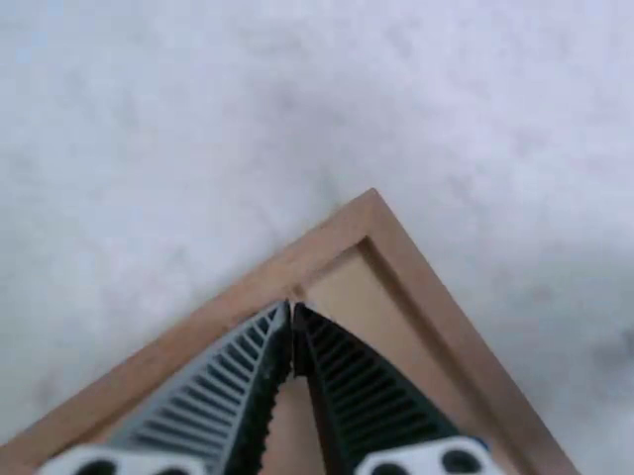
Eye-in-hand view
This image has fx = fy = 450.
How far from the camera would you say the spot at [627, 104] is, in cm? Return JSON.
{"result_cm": 13.8}
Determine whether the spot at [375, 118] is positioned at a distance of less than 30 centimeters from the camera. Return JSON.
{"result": true}
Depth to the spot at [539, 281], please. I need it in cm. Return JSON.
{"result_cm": 13.7}
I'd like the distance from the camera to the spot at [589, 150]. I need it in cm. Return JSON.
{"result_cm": 13.7}
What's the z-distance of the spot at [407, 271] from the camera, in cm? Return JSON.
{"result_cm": 13.3}
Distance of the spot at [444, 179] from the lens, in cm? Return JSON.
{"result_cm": 13.5}
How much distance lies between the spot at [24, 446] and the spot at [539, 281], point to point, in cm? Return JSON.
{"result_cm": 15.8}
